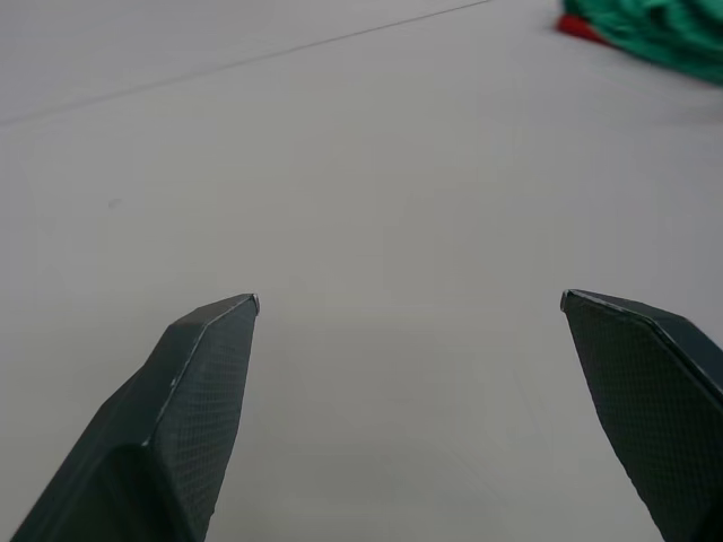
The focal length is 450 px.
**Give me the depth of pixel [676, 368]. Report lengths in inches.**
The camera is 2.6 in from pixel [676, 368].

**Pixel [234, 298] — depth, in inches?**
Close to 3.7 in.

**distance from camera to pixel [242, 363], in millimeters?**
88 mm.

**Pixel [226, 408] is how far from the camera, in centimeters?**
7.7 cm, roughly.

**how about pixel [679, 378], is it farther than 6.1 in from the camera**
No.

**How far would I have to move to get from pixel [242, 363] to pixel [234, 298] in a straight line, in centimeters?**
1.4 cm or so.

